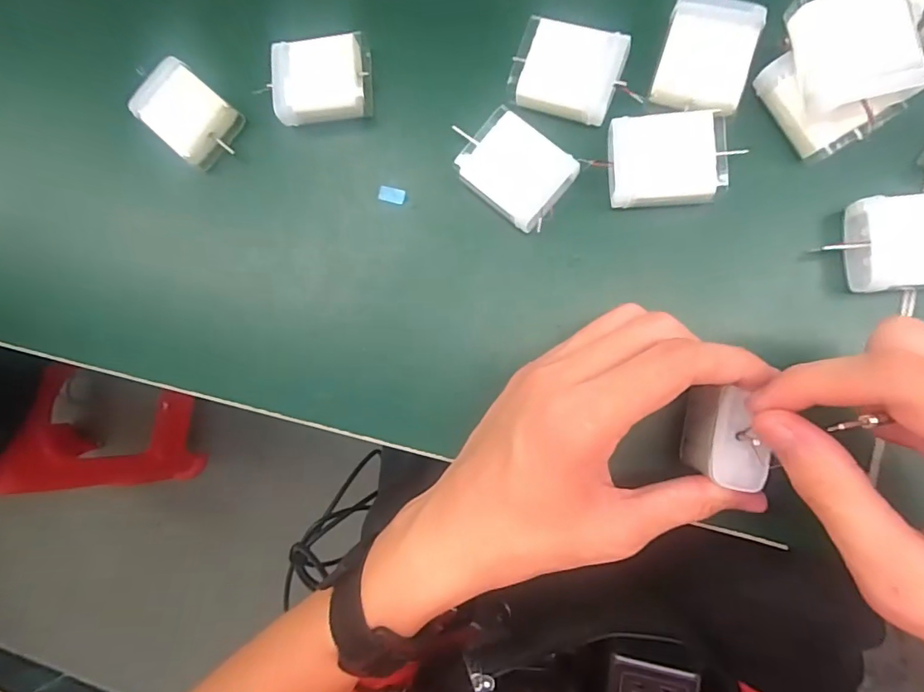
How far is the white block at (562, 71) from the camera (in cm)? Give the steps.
Opposite edges: (517, 51), (620, 80)
True size ≈ 5.4 cm
Size in pixels = √((620 − 517)² + (80 − 51)²) = 107 px
Focal length ≈ 490 px
Depth = focal length × true size / size in pixels = 490 × 5.4 / 107 = 24.7 cm
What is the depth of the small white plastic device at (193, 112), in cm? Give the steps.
Opposite edges: (145, 78), (232, 154)
True size ≈ 6.6 cm
Size in pixels = √((232 − 145)² + (154 − 78)²) = 116 px
Depth = focal length × true size / size in pixels = 490 × 6.6 / 116 = 27.9 cm
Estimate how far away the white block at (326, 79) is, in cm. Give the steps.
Opposite edges: (269, 85), (371, 85)
True size ≈ 5.6 cm
Size in pixels = 371 − 269 = 102 px
Depth = focal length × true size / size in pixels = 490 × 5.6 / 102 = 26.9 cm
